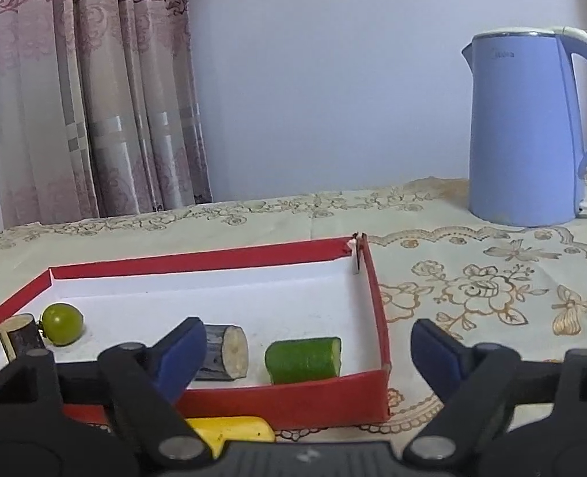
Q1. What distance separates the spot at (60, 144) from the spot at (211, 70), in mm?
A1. 604

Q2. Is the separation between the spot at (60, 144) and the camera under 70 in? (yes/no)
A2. yes

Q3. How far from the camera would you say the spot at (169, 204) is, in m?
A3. 1.224

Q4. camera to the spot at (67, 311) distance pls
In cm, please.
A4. 30.4

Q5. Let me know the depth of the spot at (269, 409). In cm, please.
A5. 19.9

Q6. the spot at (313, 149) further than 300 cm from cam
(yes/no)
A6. no

